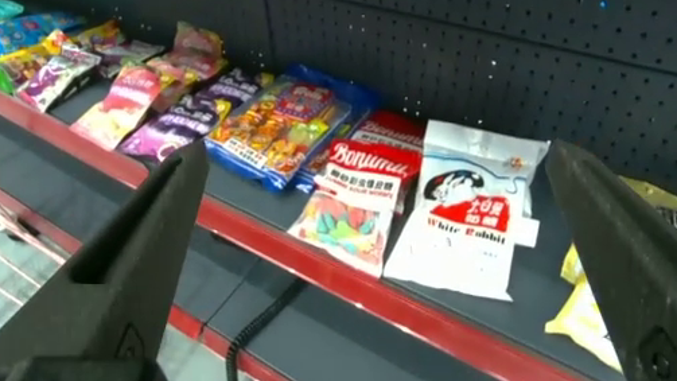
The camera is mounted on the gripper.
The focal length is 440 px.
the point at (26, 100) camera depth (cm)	77.3
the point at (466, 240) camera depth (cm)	51.4
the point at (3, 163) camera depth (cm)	122.8
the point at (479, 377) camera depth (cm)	83.3
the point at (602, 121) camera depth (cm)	56.1
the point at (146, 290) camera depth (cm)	8.9
